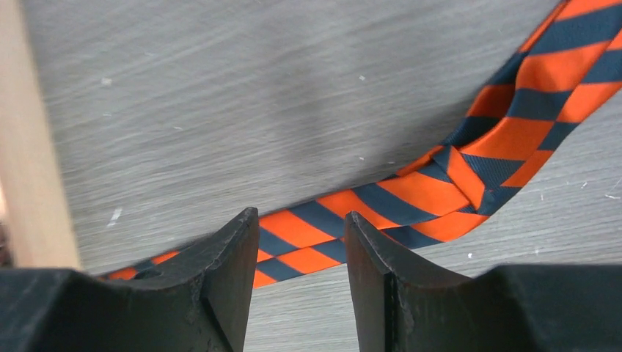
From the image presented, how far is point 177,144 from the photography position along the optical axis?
0.268 m

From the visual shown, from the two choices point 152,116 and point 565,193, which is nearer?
point 565,193

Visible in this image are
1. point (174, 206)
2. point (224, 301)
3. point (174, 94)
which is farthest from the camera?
point (174, 206)

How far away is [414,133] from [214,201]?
17.0 centimetres

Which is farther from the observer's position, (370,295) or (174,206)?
(174,206)

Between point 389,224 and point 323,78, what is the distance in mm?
114

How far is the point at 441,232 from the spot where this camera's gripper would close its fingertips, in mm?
106

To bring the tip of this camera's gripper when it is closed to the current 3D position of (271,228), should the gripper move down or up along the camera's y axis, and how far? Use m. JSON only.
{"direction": "down", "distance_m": 0.021}

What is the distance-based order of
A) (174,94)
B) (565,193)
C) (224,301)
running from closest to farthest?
(224,301)
(565,193)
(174,94)

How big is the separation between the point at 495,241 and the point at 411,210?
0.080 m

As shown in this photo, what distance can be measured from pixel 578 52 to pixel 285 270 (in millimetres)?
250

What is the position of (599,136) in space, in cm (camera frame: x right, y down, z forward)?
(18.9, -2.8, 20.2)

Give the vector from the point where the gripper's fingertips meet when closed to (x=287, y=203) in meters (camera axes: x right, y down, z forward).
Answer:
(-0.013, 0.001, 0.109)

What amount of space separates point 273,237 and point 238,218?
0.130 m

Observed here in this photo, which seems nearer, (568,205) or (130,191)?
(568,205)

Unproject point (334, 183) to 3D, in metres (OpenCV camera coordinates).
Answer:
(0.021, 0.003, 0.246)

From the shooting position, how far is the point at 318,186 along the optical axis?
0.249 metres

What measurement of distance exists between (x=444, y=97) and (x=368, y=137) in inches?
2.29

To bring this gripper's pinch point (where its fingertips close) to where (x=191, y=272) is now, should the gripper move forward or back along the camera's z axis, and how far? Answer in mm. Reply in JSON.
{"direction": "back", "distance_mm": 73}

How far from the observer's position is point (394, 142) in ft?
0.758

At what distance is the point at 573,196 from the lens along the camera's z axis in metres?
0.212

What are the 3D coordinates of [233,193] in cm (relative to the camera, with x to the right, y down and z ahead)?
(-6.2, 1.1, 26.6)

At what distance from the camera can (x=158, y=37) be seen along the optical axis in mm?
252

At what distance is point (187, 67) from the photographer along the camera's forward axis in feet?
0.826

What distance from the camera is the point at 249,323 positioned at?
28.9 cm

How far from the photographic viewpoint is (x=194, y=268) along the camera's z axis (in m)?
0.080

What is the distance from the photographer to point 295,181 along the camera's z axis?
253mm
